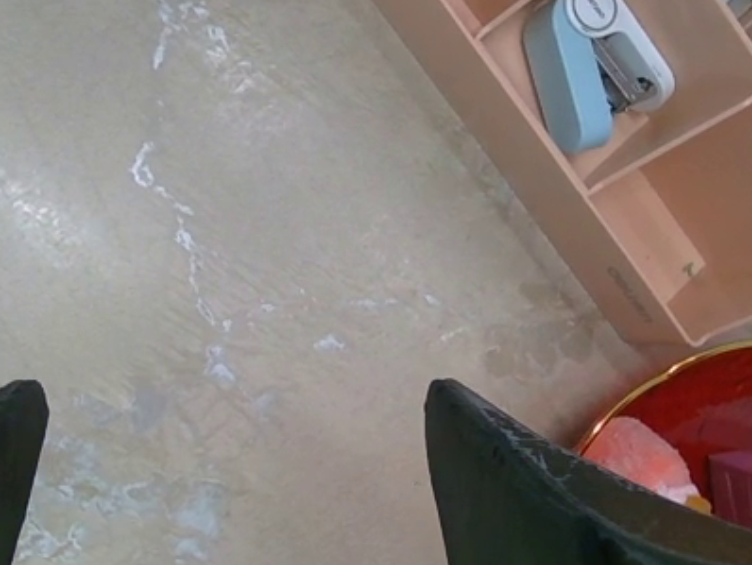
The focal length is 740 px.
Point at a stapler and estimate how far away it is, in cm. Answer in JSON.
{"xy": [598, 67], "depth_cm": 30.3}
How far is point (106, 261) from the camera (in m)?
0.298
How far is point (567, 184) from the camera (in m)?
0.306
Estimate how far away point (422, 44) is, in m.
0.321
